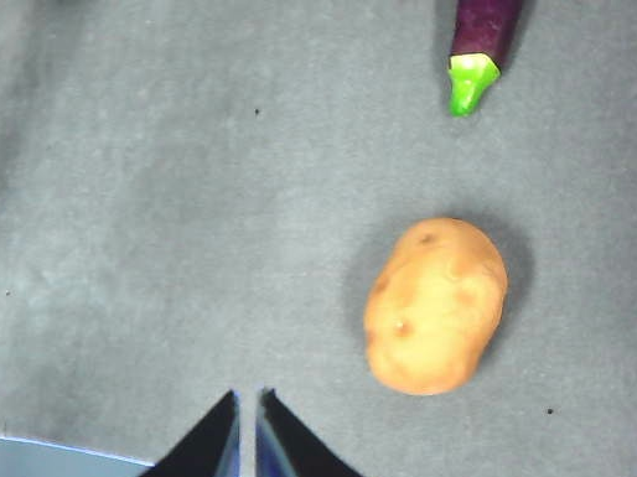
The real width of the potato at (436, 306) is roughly 6.2 cm.
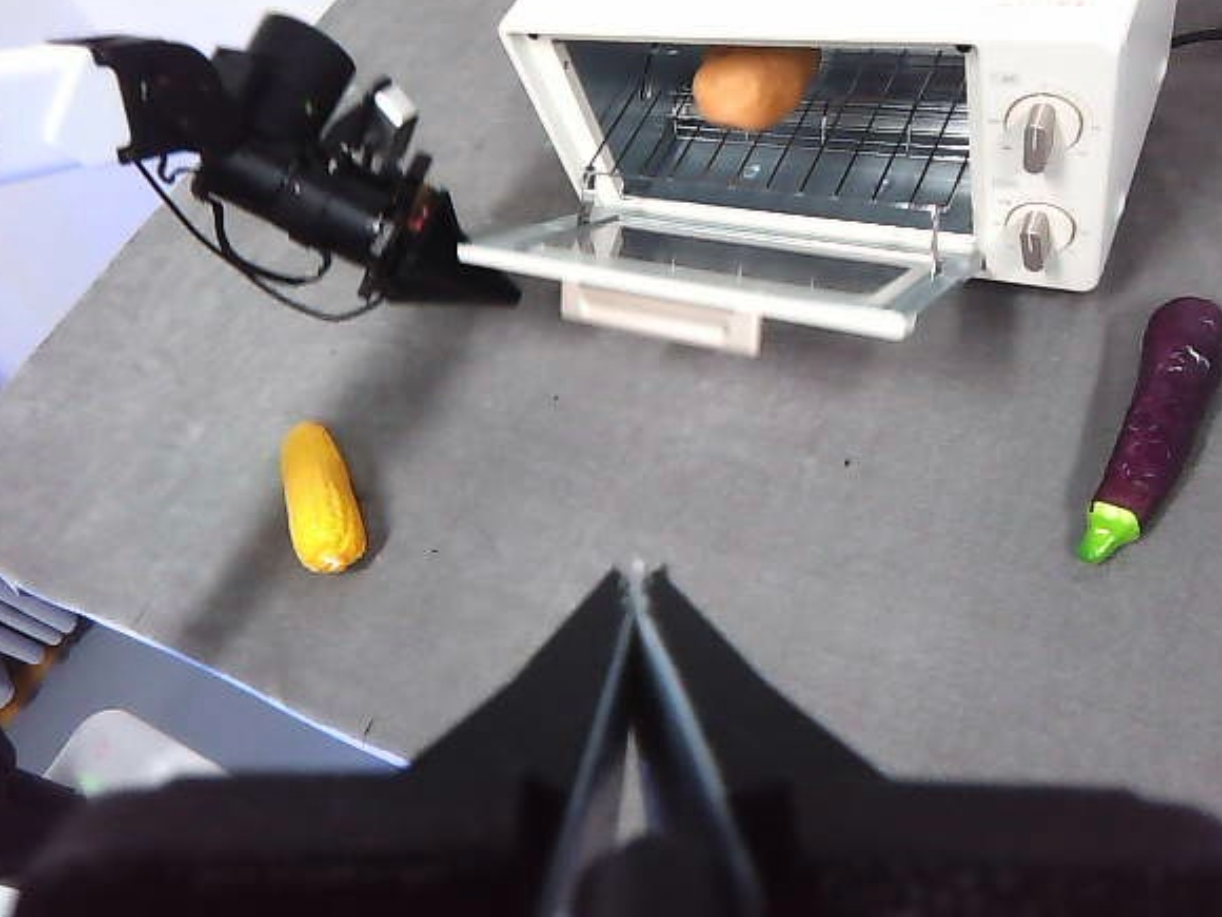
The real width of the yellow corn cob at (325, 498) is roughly 4.6 cm.
